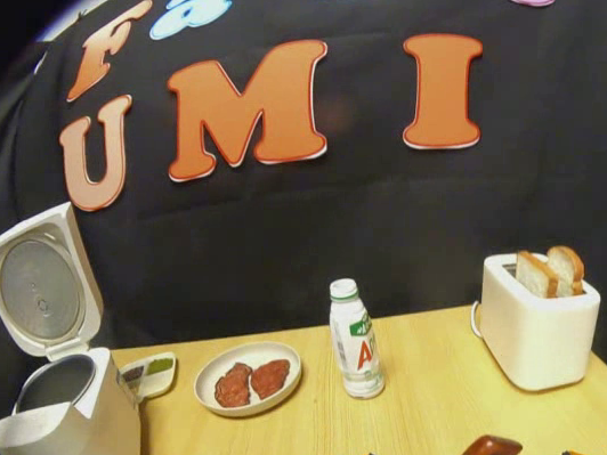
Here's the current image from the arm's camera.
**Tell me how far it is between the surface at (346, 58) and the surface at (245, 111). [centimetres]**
23.4 centimetres

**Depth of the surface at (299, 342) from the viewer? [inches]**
28.4 inches

